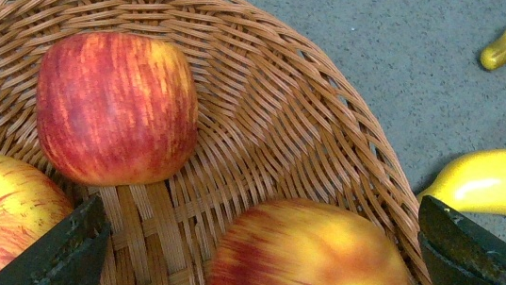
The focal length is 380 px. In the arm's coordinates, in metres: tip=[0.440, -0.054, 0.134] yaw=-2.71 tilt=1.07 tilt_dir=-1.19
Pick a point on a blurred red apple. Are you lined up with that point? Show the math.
Blurred red apple: at (310, 277)
Going straight down, the gripper lands at: (234, 239)
Offset right in the image: about 0.022 m
Offset up in the image: about -0.015 m
Image right, in the arm's axes = (cos(yaw), sin(yaw)) = (cos(-2.71), sin(-2.71)) = (-0.908, -0.418)
Image up, in the arm's axes = (-sin(yaw), cos(yaw)) = (0.418, -0.908)
Move = offset right * image right + offset up * image up = 0.022 * (-0.908, -0.418) + (-0.015) * (0.418, -0.908) = (-0.026, 0.004) m
Goal = tip + move = (0.440, -0.054) + (-0.026, 0.004) = (0.414, -0.050) m
Distance to move = sqrt((-0.026)^2 + 0.004^2) = 0.026 m
Lined up (within 0.02 m)? 0.026 >= 0.02, so no
